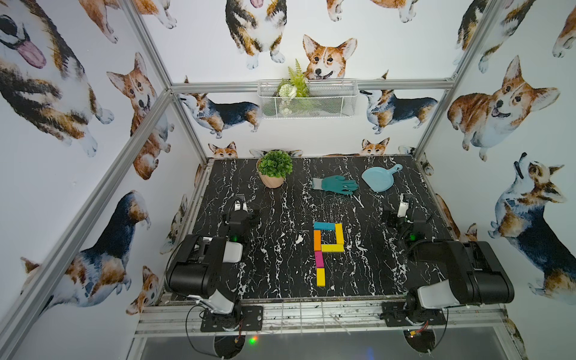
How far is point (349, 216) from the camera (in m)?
1.00
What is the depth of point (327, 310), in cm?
77.1
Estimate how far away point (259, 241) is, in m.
0.93
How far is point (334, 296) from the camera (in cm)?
80.1
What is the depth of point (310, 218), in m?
1.00
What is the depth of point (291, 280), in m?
0.83
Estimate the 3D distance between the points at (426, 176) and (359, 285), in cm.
72.6
